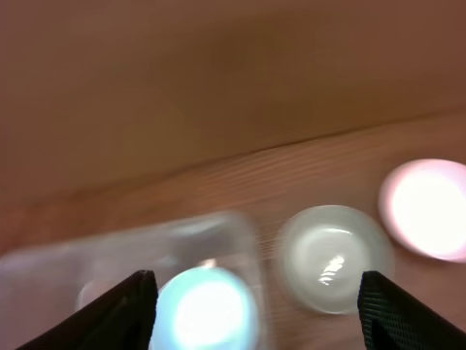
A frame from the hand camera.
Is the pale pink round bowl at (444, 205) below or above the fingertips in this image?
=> Above
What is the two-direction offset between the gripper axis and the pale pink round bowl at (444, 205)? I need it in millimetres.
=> Right: 239 mm, then down: 129 mm
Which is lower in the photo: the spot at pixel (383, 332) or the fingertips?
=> The spot at pixel (383, 332)
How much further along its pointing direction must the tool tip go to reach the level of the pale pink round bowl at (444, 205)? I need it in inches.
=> 10.7 in
